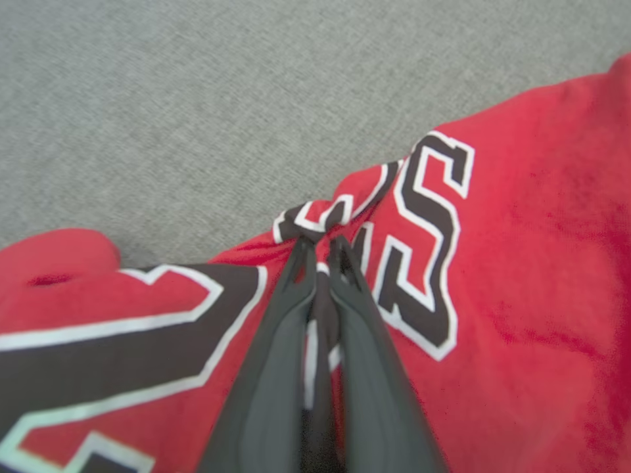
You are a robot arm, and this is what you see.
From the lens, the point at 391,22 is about 142 millimeters away.
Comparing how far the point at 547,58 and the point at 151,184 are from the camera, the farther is the point at 547,58.
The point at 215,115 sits 125 millimeters from the camera.
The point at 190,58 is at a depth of 133 millimeters.
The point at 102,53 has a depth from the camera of 134 millimeters.
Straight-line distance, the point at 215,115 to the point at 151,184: 37 millimeters.
